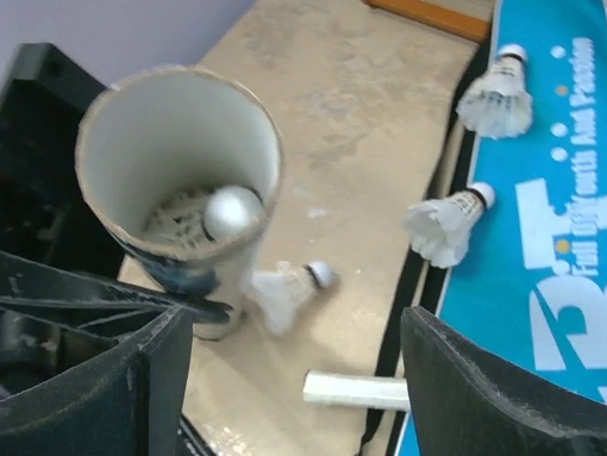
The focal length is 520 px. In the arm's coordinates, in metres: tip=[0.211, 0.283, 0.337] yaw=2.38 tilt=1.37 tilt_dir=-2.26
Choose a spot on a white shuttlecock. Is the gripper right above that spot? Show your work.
White shuttlecock: pixel (496, 102)
Going straight down, the gripper lands at: (445, 445)
Offset right in the image ≈ 0.089 m
Offset up in the image ≈ 0.282 m
Image right, in the arm's axes = (cos(yaw), sin(yaw)) = (cos(2.38), sin(2.38)) = (-0.724, 0.690)
Image up, in the arm's axes = (-sin(yaw), cos(yaw)) = (-0.690, -0.724)
Move = offset right · image right + offset up · image up = 0.089 · (-0.724, 0.690) + 0.282 · (-0.690, -0.724) = (-0.259, -0.143) m
Target = tip + move = (0.211, 0.283) + (-0.259, -0.143) = (-0.048, 0.140) m
Distance to move = √((-0.259)² + (-0.143)²) = 0.296 m
Lined up (within 0.02 m)? 0.296 ≥ 0.02, so no
